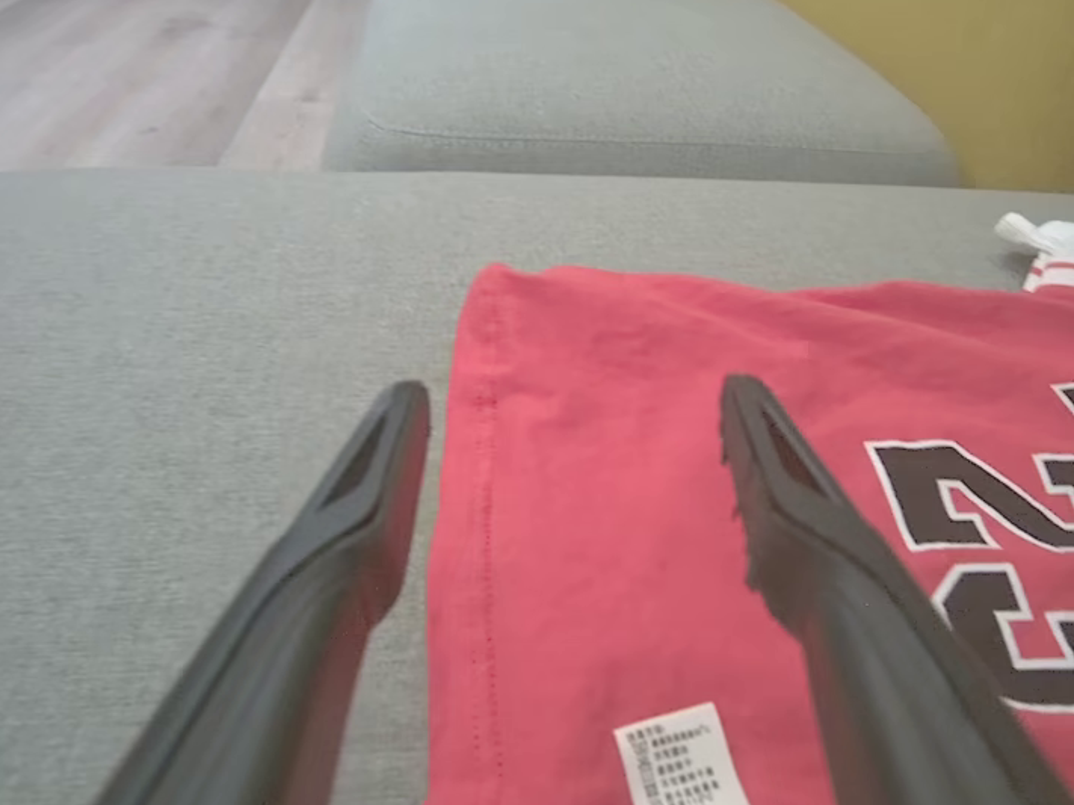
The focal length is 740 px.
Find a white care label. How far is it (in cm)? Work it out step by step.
Pixel: (686, 793)
Edges: (631, 798), (733, 769)
Size in the image = √((733 − 631)² + (798 − 769)²) = 106 px
Physical size ≈ 2.5 cm
Depth = focal length × physical size / size in the image = 740 × 2.5 / 106 = 17.5 cm
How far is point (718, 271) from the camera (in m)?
0.339
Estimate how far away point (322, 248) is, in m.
0.337
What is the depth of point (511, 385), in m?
0.249
